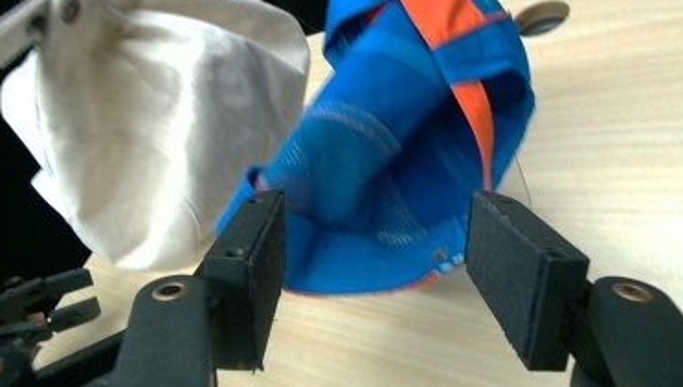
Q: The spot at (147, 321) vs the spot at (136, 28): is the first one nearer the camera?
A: Yes
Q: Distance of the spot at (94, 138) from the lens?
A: Looks like 21.7 centimetres.
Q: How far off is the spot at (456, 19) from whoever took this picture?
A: Estimated at 16.9 centimetres.
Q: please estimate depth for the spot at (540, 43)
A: Close to 34.7 centimetres.
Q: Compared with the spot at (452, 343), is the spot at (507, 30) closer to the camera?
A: Yes
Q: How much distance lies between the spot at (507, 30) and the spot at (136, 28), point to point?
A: Approximately 19.2 centimetres.
